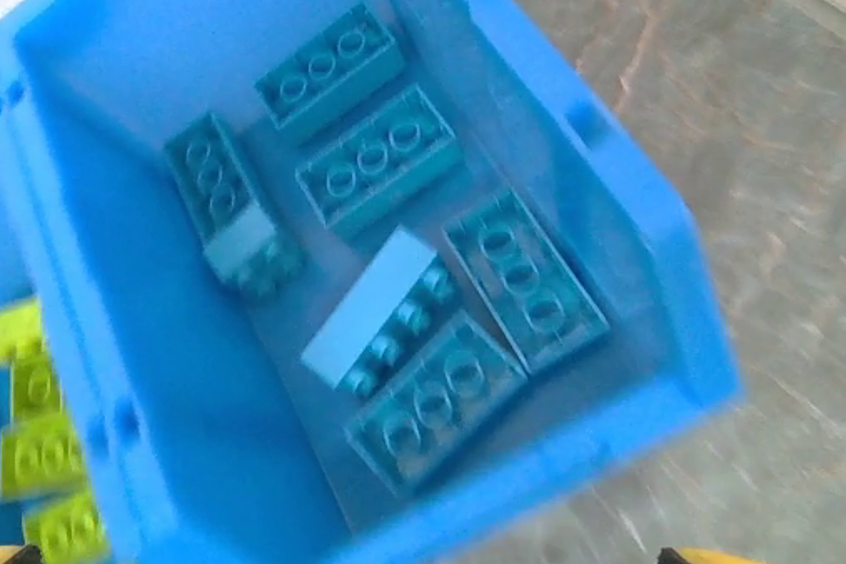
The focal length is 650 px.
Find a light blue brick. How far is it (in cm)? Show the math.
Pixel: (433, 409)
Opposite edges: (372, 468), (497, 343)
Apparent size = sqrt((497 - 372)^2 + (468 - 343)^2) = 177 px
Physical size ≈ 6.5 cm
Depth = focal length * physical size / apparent size = 650 * 6.5 / 177 = 23.9 cm
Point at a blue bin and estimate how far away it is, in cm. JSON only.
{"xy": [17, 181], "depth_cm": 21.8}
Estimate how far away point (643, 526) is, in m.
0.23
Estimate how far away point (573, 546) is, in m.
0.23
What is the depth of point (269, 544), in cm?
19.5
